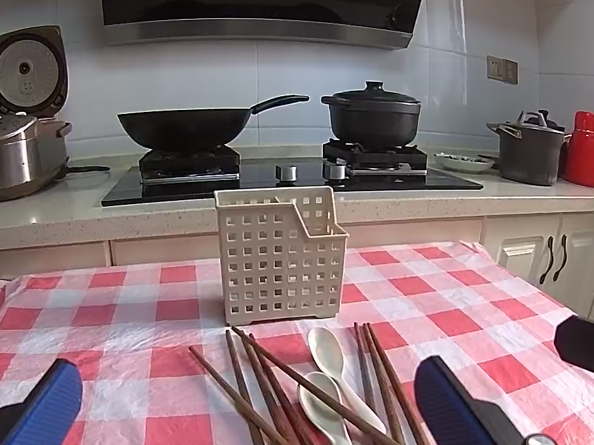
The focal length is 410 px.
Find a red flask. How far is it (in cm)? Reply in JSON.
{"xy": [586, 150], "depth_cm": 89.0}
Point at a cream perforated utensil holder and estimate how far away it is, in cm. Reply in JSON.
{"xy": [280, 264], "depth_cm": 45.6}
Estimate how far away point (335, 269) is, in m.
0.464
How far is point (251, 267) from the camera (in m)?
0.453
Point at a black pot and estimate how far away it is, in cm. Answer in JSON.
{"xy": [372, 117], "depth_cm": 85.3}
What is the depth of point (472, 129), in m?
1.307
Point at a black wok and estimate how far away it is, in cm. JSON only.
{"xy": [185, 130], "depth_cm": 79.2}
